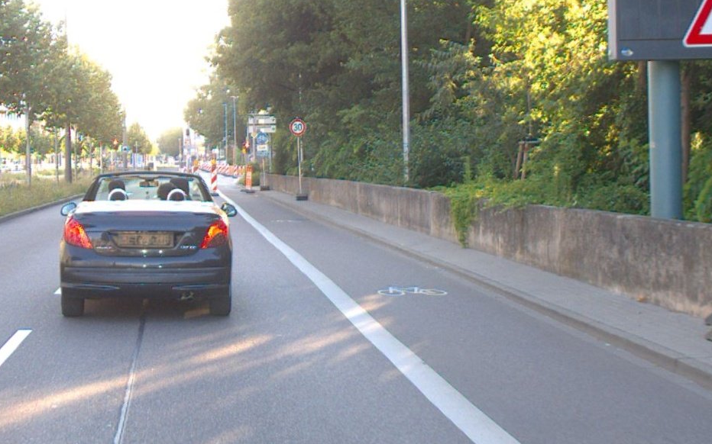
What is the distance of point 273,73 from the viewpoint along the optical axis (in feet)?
191

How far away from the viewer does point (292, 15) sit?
1724 inches

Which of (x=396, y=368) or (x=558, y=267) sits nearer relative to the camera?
(x=396, y=368)

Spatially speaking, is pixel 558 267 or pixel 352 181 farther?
pixel 352 181

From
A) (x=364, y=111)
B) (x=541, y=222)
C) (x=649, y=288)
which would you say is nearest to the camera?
(x=649, y=288)

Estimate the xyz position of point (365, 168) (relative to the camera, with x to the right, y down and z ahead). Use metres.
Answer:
(0.24, -1.40, 33.62)

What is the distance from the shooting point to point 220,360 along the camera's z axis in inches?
372

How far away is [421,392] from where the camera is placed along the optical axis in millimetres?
8356

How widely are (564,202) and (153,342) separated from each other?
9001 millimetres

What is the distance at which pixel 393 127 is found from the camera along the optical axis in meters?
32.7

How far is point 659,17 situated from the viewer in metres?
13.1

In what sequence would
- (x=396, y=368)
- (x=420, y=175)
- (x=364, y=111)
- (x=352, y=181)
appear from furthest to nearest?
(x=364, y=111)
(x=352, y=181)
(x=420, y=175)
(x=396, y=368)

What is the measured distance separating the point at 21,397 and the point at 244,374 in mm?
1666

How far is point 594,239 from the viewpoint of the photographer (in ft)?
46.4

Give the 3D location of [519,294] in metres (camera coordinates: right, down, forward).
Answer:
(1.77, 0.75, 13.77)

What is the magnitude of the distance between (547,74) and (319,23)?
27.6 m

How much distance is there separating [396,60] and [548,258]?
54.8ft

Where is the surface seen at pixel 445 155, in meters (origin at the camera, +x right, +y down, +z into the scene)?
(2.09, -1.50, 29.22)

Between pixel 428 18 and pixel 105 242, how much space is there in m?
19.9

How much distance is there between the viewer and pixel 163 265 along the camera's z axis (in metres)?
11.2

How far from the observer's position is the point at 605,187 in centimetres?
2028

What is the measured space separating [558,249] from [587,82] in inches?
208

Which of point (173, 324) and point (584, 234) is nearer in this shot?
point (173, 324)
